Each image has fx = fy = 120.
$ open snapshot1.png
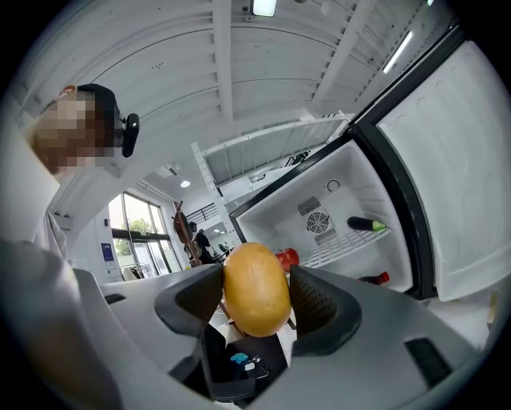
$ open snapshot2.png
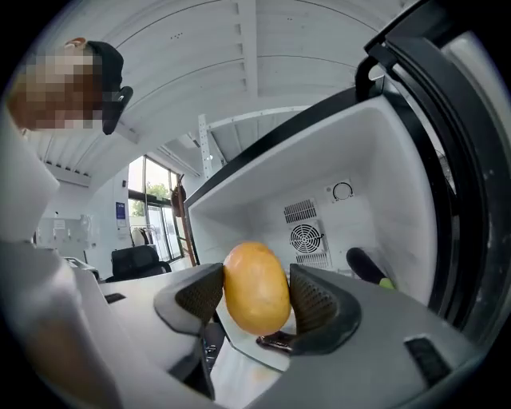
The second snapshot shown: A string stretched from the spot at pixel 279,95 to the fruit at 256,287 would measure 2.04 metres.
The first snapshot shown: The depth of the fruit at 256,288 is 0.08 metres.
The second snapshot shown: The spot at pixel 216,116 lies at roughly 1.37 metres from the camera.
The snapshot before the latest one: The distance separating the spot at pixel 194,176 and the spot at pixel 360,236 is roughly 6.18 metres.
